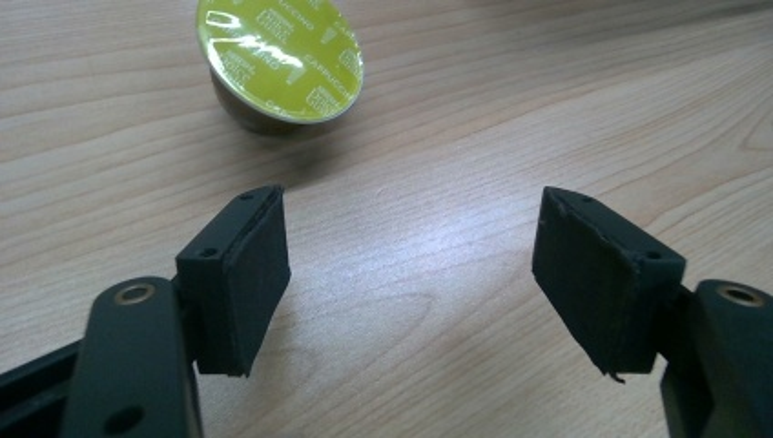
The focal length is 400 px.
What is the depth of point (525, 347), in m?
0.122
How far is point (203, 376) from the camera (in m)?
0.104
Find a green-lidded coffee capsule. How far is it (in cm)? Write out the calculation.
Pixel: (278, 62)
Endpoints: (210, 68), (361, 68)
Size in the image = 361 - 210 = 151 px
Real size ≈ 4.9 cm
Depth = focal length · real size / size in the image = 400 · 4.9 / 151 = 13.0 cm
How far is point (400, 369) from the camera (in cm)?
11.3
